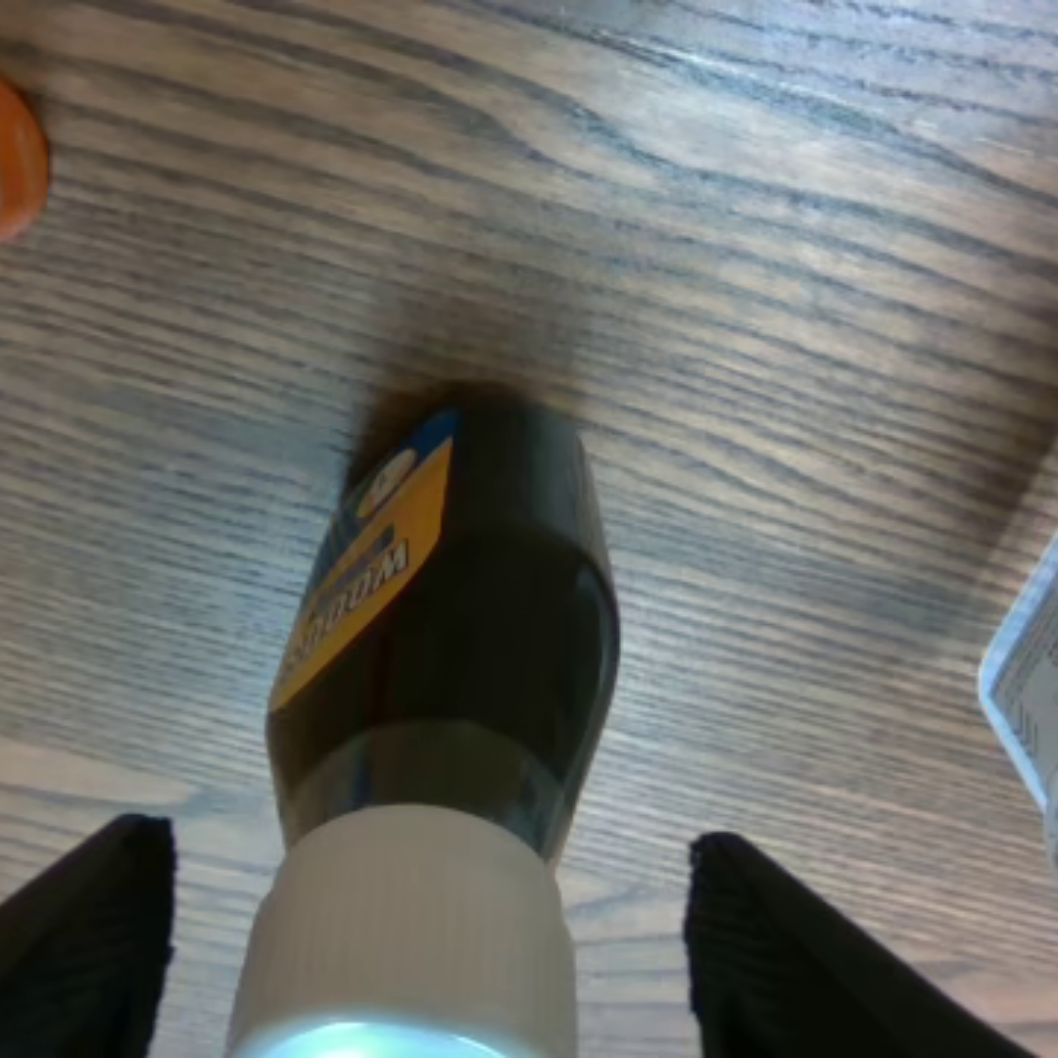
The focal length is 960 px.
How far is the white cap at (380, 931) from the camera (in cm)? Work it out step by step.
Real size ≈ 2.5 cm
Edge pixels: (254, 931), (565, 931)
Size in pixels = 565 - 254 = 311 px
Depth = focal length × real size / size in pixels = 960 × 2.5 / 311 = 7.7 cm
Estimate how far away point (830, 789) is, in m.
0.199
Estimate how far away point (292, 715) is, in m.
0.107
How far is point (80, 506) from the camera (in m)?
0.179
